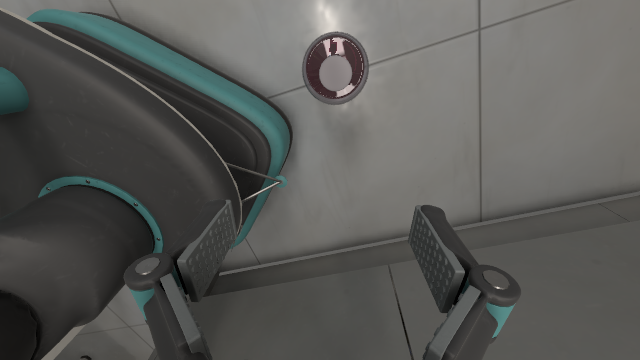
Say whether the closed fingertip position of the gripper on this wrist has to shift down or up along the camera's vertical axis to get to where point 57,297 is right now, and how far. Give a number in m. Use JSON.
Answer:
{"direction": "down", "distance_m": 0.103}

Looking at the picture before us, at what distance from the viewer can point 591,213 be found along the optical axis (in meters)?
0.645

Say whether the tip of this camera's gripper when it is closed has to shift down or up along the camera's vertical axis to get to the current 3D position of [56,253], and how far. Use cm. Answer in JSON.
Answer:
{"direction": "down", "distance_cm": 5.7}

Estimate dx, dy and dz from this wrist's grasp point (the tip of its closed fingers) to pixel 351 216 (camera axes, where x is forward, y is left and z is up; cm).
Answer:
(60.6, -9.4, -8.9)

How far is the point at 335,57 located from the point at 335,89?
3.9 centimetres

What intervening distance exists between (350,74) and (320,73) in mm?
40

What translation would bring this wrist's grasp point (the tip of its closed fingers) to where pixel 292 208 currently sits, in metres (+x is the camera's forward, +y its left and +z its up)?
(0.602, 0.084, -0.064)

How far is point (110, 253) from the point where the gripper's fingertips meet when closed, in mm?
310

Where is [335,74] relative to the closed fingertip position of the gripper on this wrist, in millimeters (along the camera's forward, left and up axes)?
(193, -20, 163)

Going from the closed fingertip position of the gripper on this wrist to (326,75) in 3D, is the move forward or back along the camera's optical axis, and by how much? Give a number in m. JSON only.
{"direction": "forward", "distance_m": 0.194}

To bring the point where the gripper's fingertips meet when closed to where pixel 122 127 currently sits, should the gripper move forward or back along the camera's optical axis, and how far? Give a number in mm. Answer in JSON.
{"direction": "forward", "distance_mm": 156}

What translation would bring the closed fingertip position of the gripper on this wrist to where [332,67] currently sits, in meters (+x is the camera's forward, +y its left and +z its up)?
(0.190, -0.015, 0.171)

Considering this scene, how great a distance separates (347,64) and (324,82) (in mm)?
37

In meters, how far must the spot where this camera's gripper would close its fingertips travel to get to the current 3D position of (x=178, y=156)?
0.255

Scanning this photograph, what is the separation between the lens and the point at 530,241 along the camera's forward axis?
55.6cm

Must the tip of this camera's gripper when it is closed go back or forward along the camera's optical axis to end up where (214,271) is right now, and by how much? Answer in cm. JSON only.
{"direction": "back", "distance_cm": 2.1}

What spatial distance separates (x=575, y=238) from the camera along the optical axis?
53.0 centimetres

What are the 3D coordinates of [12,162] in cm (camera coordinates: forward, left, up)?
(32.0, 40.2, 2.3)

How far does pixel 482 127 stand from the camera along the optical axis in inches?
23.53

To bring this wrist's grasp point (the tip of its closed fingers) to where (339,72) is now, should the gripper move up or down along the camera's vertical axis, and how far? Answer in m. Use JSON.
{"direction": "up", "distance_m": 0.165}
